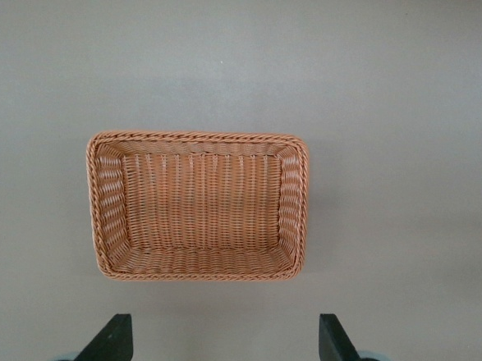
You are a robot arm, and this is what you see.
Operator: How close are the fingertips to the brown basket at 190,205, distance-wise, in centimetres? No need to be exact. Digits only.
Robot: 41
